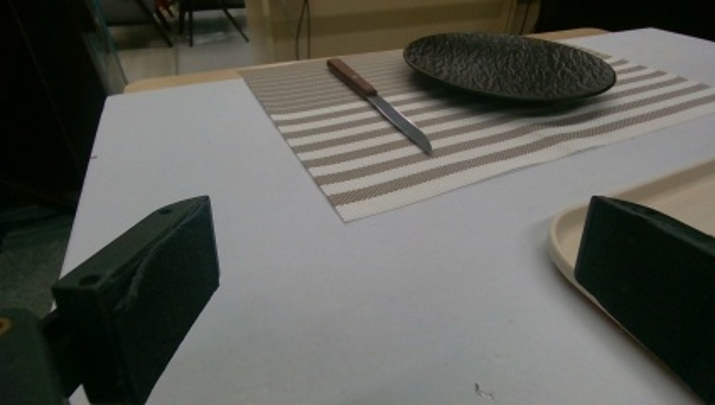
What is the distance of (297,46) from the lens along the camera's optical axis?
1452 mm

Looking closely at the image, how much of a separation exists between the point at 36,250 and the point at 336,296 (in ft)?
4.075

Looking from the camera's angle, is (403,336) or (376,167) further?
(376,167)

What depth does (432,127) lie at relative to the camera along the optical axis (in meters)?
0.313

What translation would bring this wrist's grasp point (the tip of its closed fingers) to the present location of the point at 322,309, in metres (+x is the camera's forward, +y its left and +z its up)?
(0.057, 0.026, -0.047)

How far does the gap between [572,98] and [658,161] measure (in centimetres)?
8.6

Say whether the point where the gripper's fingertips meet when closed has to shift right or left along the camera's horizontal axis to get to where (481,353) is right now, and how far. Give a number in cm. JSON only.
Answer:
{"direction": "right", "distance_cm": 4.2}

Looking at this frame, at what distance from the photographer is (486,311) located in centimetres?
17.0

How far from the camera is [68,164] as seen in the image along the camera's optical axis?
1.111 m

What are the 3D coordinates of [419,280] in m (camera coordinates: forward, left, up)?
(0.183, -0.031, -0.039)

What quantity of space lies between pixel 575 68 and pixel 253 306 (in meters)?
0.408

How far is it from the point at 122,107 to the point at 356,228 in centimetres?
26.8

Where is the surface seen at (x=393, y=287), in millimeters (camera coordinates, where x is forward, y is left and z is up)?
(179, -18, -42)

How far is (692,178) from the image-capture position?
0.248 m

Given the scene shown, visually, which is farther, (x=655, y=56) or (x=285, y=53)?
(x=285, y=53)

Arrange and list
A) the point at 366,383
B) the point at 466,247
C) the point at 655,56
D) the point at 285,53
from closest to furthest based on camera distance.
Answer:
the point at 366,383
the point at 466,247
the point at 655,56
the point at 285,53

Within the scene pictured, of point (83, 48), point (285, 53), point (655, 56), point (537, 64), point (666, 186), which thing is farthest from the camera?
point (285, 53)

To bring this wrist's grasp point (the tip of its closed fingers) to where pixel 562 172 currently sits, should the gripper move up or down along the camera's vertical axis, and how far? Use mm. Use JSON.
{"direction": "up", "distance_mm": 24}

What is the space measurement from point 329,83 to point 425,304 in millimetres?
286

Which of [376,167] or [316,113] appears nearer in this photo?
[376,167]

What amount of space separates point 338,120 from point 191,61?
93.04 inches

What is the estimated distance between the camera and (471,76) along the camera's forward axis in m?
0.384

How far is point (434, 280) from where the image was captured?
18.4 centimetres

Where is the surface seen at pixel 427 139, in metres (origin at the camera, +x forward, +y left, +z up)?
(0.289, -0.055, 0.050)

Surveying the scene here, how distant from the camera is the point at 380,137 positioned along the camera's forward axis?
0.971 feet

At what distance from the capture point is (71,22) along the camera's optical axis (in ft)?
3.317

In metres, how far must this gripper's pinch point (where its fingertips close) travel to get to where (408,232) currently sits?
0.103
